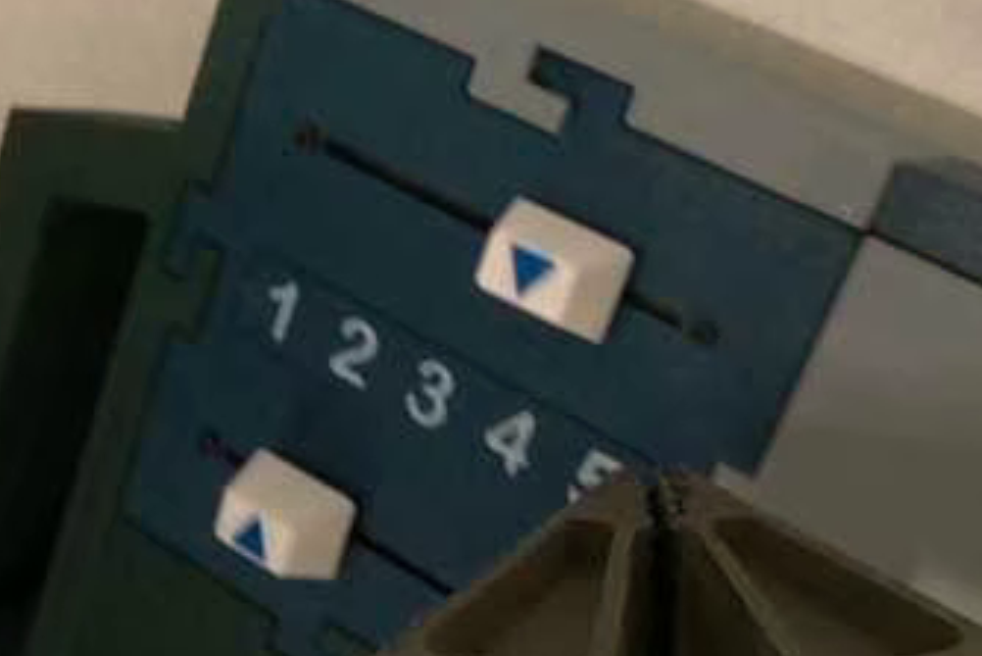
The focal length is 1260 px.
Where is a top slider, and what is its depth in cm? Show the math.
Pixel: (554, 269)
Endpoints: (486, 238), (618, 298)
Apparent size = √((618 − 486)² + (298 − 238)²) = 145 px
True size ≈ 2.0 cm
Distance = focal length × true size / apparent size = 1260 × 2.0 / 145 = 17.4 cm
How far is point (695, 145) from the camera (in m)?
0.17
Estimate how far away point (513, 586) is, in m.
0.10
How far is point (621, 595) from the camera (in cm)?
10.2
